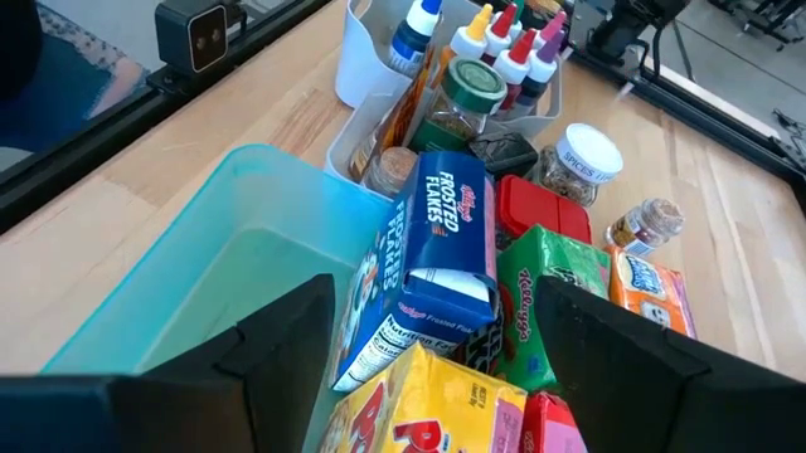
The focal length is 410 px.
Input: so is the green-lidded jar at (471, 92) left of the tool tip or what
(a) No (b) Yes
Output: (a)
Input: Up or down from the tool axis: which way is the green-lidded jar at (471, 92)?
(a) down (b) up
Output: (b)
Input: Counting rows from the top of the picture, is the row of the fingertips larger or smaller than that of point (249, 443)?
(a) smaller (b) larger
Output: (a)
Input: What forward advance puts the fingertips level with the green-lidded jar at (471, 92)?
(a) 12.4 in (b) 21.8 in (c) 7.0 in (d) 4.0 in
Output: (c)
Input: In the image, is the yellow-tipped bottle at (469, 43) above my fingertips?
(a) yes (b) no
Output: (a)
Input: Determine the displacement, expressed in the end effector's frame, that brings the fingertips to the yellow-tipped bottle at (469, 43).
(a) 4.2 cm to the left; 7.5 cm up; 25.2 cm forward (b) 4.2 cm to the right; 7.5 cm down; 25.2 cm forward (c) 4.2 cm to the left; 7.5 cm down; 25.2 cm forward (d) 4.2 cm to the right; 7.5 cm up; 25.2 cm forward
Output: (d)
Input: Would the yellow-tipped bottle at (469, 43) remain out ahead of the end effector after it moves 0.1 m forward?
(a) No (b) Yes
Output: (b)
